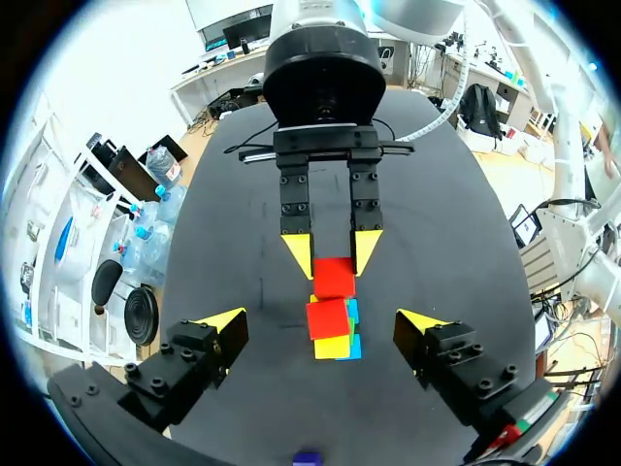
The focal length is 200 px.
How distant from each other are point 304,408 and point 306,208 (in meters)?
0.255

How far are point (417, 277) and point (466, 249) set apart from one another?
10.5cm

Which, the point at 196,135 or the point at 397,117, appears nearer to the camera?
the point at 397,117

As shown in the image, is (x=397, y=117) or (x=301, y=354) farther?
(x=397, y=117)

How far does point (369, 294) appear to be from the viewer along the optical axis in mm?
264

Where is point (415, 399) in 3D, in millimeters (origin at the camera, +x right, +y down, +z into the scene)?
(128, 217, 186)

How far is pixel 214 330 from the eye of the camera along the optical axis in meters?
0.072

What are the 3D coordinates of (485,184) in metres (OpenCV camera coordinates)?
(0.353, -0.112, 0.318)

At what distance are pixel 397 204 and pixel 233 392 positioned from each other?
0.396 metres

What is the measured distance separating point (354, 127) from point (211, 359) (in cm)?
17.1

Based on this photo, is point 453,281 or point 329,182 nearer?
point 453,281

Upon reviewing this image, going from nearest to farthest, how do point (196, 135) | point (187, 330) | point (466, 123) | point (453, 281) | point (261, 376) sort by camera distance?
point (187, 330) → point (261, 376) → point (453, 281) → point (466, 123) → point (196, 135)

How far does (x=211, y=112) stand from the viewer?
1.935 metres

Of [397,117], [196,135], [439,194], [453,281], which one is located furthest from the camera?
[196,135]

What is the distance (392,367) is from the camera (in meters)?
0.215

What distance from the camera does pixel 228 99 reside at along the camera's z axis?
1.936m

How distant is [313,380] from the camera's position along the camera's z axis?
0.722 ft

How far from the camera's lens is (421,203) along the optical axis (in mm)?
316

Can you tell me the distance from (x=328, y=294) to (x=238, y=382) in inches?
8.52

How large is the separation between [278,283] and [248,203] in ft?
0.546

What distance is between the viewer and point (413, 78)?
68.83 inches

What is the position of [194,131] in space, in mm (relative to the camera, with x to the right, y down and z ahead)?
(-1648, -1390, 2048)

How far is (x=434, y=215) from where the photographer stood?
30.4 cm
